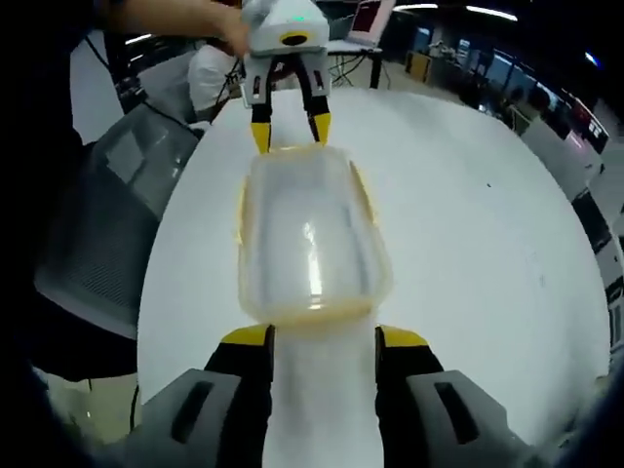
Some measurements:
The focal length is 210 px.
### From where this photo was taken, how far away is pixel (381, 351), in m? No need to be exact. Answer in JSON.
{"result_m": 0.08}

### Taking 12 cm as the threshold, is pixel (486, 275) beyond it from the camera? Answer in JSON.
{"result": true}

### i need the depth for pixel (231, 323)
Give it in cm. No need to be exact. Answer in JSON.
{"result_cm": 18}

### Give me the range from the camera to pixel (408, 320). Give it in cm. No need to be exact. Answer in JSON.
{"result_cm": 18}

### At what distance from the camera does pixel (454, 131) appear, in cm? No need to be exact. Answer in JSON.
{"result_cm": 41}

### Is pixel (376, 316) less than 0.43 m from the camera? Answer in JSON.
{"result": true}

